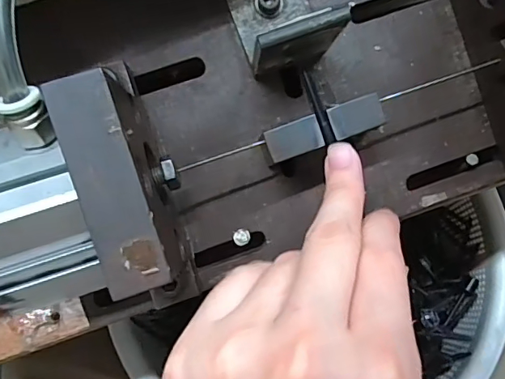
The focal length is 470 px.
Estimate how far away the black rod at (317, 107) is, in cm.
19.1
